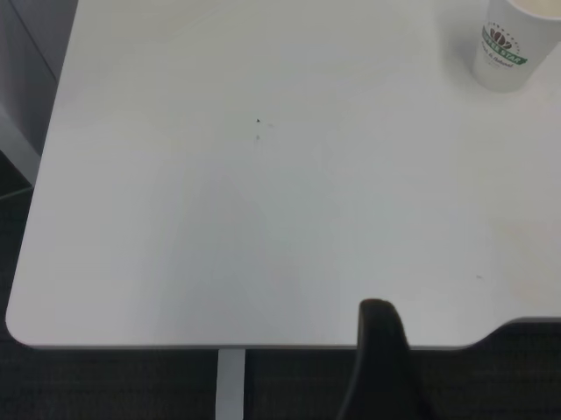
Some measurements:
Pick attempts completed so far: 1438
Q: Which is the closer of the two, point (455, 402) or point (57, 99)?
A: point (57, 99)
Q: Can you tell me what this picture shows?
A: It shows a mostly bare white table seen from above, with a paper cup near the top right corner and dark gripper fingers at the bottom edge.
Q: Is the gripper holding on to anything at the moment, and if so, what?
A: Nothing
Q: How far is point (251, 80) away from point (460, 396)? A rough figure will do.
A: around 86 centimetres
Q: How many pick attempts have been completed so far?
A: 1438 pick attempts
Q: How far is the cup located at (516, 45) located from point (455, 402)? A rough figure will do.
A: around 84 centimetres
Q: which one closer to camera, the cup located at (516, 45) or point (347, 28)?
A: the cup located at (516, 45)
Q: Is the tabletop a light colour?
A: Yes, the tabletop is white.
